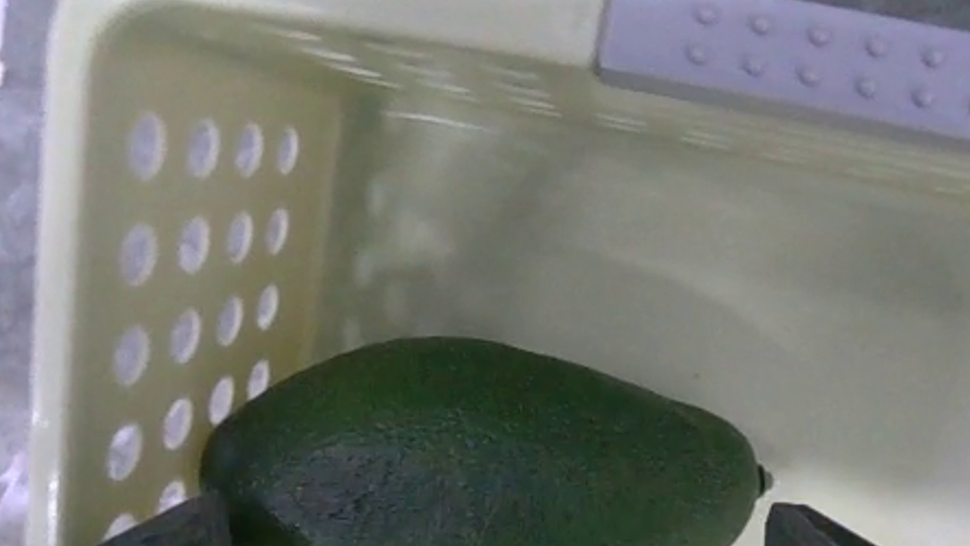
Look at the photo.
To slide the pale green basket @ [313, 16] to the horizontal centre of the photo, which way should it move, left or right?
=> Right
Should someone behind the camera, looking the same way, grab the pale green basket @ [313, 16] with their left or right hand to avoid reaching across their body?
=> Left
